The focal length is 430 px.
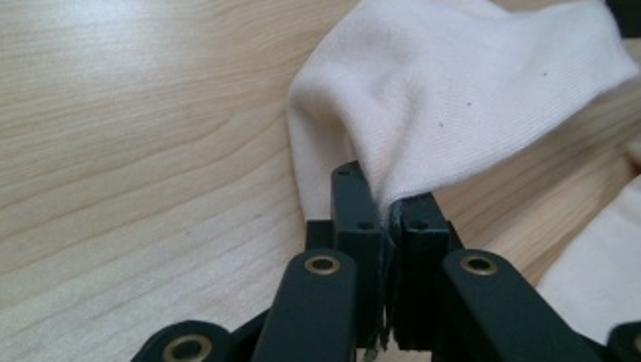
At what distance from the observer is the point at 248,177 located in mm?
131

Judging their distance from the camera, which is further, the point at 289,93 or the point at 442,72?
the point at 289,93

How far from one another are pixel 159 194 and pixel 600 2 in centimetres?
16.2

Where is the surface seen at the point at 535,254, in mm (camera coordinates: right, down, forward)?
(72, 24, 140)

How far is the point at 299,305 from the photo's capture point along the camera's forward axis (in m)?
0.062

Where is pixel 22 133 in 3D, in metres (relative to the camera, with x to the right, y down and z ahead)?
(-0.083, -0.013, 0.121)

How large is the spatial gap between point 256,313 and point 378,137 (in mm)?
54

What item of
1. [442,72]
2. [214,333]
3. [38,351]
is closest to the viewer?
[214,333]

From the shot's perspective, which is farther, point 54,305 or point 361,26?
point 361,26

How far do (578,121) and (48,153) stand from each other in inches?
7.97

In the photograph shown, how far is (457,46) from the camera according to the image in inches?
4.88

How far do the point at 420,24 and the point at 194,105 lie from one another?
7.5cm

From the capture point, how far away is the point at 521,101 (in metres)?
0.106

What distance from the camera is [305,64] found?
0.512ft

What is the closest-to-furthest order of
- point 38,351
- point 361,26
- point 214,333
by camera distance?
point 214,333
point 38,351
point 361,26

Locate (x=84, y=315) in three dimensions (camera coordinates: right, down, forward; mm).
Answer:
(-55, 31, 99)

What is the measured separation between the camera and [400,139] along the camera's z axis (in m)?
0.103

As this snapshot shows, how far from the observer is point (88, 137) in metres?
0.125

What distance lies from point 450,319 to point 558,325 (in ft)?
0.060

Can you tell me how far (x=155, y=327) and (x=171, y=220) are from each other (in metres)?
0.029

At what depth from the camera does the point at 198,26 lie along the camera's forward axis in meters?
0.163

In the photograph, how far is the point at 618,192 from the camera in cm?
16.8

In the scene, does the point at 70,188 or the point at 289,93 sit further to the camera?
the point at 289,93
